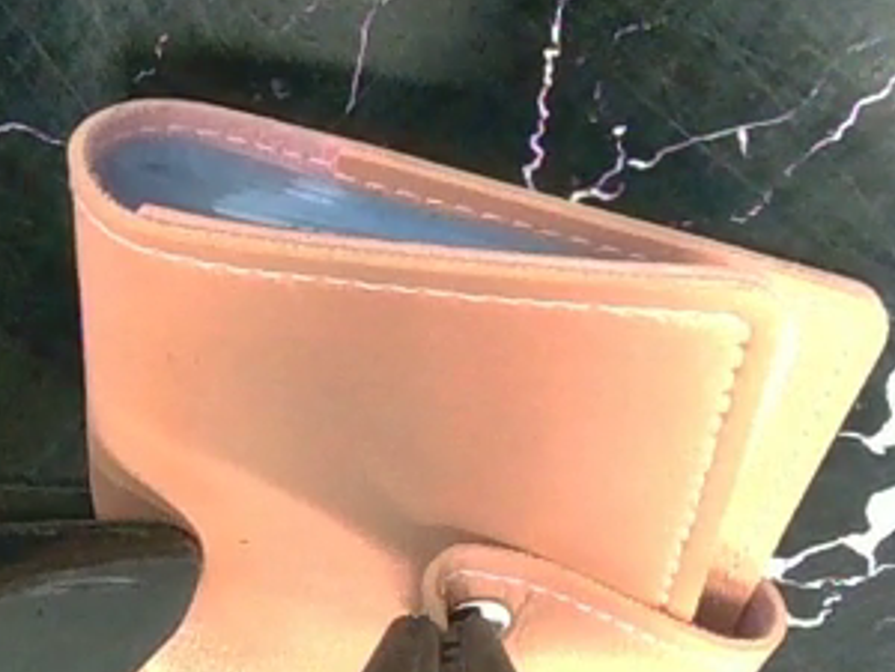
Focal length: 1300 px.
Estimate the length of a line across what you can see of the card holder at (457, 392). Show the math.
Real span ≈ 8.5 cm
Edge pixels: (90, 459), (829, 438)
Span in pixels = √((829 − 90)² + (459 − 438)²) = 739 px
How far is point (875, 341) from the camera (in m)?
0.13
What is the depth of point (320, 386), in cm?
13.6
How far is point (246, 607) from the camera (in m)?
0.17
